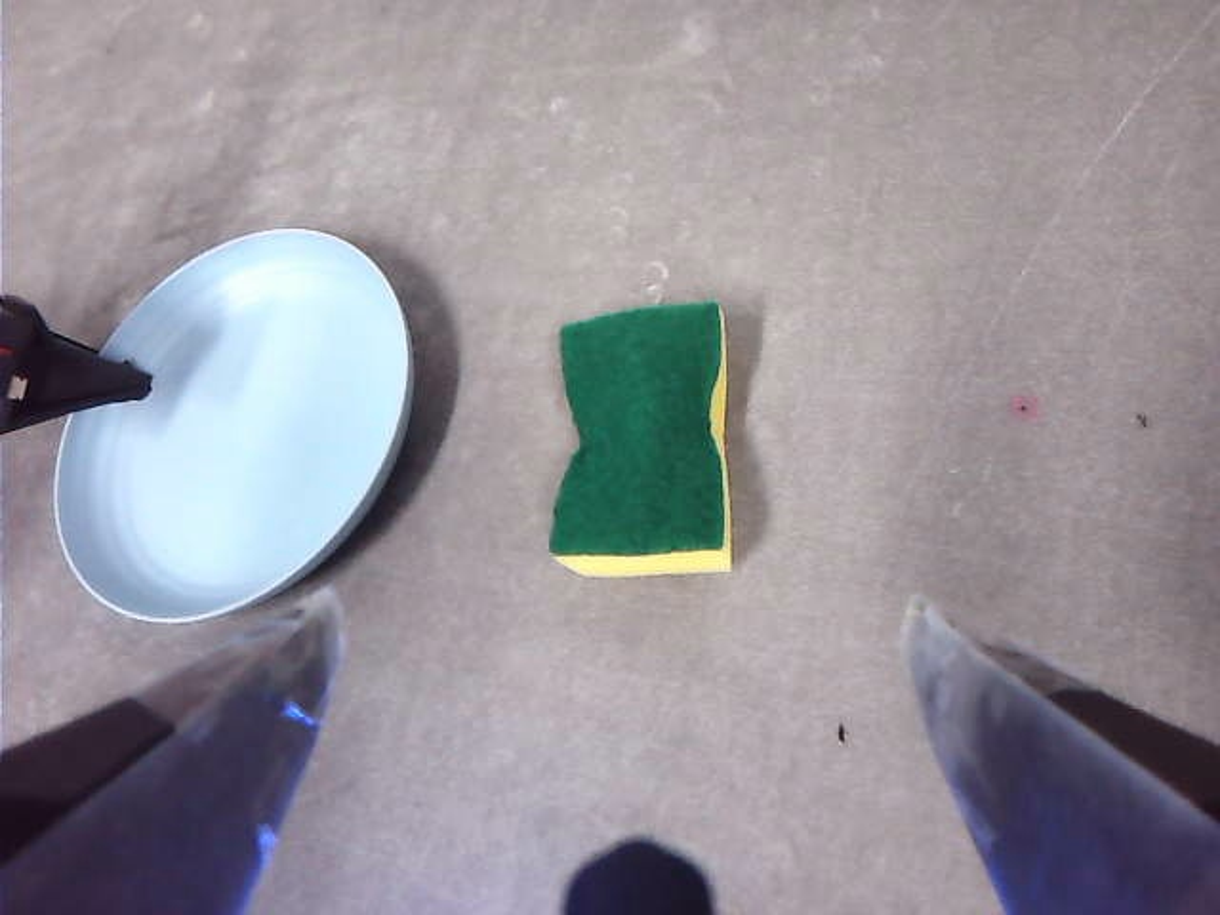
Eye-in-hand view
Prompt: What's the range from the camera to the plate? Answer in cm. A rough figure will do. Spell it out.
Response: forty-three centimetres

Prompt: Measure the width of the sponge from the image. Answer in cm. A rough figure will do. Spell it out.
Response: six centimetres

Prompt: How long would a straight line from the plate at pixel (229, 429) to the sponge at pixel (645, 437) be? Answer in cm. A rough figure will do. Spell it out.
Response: twenty-three centimetres

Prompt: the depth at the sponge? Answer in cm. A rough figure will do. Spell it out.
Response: thirty-two centimetres

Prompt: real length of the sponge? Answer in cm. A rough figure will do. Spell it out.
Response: ten centimetres

